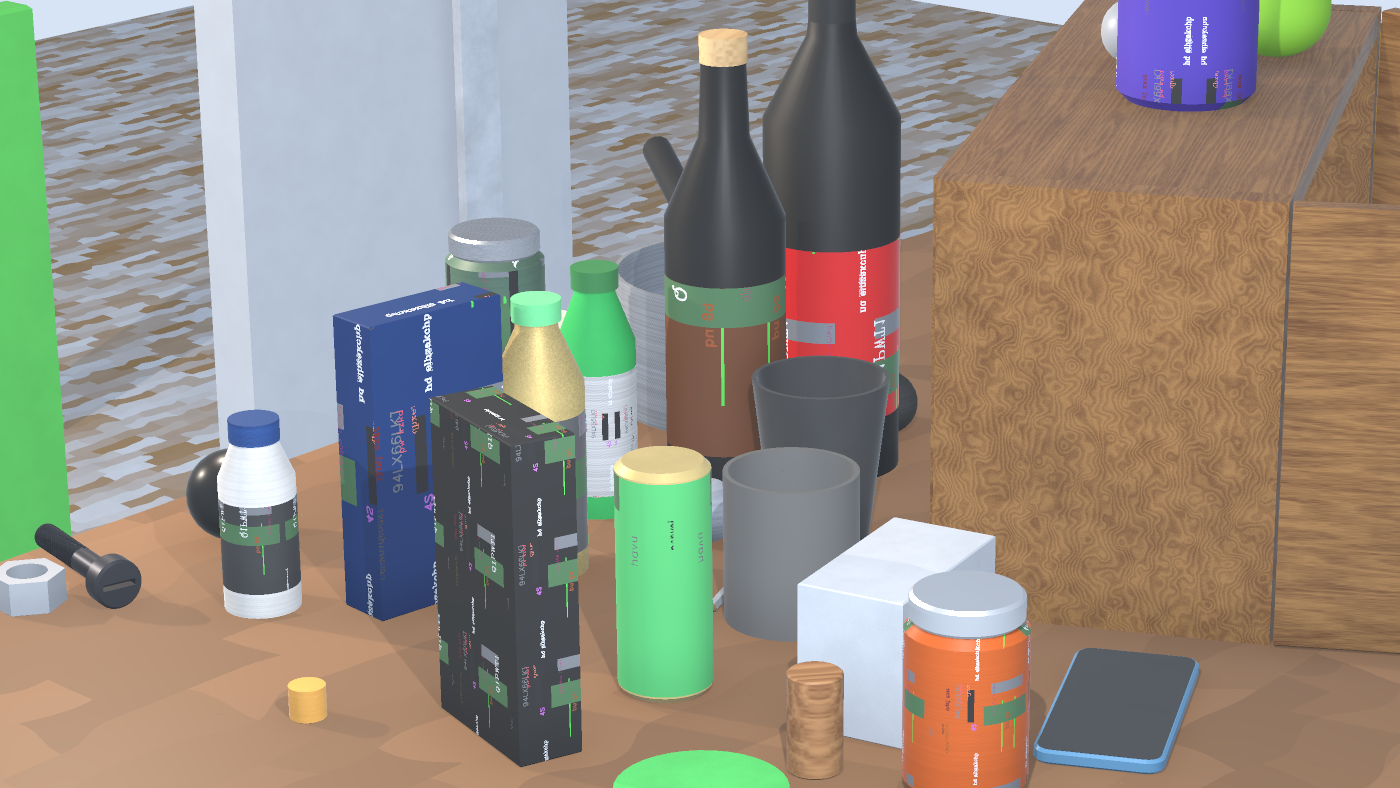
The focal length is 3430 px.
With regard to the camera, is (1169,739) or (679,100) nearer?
(1169,739)

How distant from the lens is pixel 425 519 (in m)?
2.004

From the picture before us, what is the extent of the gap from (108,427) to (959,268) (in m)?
3.196

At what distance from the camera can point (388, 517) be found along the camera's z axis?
198.5cm

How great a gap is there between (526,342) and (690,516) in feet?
0.714

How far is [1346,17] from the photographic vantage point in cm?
230.8

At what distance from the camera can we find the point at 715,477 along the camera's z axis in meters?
2.150

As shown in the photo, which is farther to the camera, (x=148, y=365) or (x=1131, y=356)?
(x=148, y=365)

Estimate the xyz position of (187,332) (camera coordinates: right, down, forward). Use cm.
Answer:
(-80.5, -9.7, 539.4)

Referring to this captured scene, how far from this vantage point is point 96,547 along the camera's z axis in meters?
2.119

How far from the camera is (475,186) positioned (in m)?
4.511

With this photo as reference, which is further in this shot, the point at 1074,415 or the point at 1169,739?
the point at 1074,415

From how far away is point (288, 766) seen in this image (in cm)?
181.3

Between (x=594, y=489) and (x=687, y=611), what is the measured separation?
11.56 inches

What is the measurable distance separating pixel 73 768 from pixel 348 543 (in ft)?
0.842

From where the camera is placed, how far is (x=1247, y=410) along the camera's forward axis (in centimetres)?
191.3

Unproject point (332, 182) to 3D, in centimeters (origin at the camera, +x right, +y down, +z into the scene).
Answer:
(-46.4, -26.7, 433.0)
